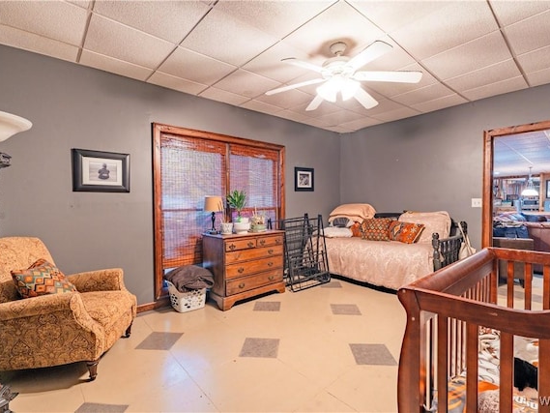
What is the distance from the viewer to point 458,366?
1.30m

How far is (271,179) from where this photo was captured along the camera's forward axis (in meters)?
4.28

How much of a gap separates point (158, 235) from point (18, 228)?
1.16 meters

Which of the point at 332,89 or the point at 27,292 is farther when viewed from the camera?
the point at 332,89

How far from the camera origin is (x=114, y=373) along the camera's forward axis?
1.93 meters

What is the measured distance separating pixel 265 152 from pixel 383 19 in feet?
8.03

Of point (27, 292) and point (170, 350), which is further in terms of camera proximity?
point (170, 350)

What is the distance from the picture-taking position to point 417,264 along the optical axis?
326 centimetres

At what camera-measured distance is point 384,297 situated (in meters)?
3.38

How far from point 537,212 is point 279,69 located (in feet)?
39.9

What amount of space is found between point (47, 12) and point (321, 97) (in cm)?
218

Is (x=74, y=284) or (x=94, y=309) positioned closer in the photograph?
(x=94, y=309)

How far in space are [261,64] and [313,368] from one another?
261 centimetres

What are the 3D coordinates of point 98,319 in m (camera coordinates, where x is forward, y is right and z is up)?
(1.92, -1.23, -0.79)

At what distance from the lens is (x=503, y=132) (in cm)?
348

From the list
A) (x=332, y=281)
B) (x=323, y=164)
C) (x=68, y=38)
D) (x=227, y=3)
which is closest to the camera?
(x=227, y=3)

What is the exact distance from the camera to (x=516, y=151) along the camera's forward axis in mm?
6237

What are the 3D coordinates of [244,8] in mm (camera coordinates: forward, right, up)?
(1844, -207, 1324)

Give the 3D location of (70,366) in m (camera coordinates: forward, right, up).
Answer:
(2.03, -1.51, -1.17)

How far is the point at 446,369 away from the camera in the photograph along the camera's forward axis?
2.95ft

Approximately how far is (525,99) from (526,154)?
4.47 m

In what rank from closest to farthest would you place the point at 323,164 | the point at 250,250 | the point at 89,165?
the point at 89,165 < the point at 250,250 < the point at 323,164

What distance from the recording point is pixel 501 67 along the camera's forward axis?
8.96ft
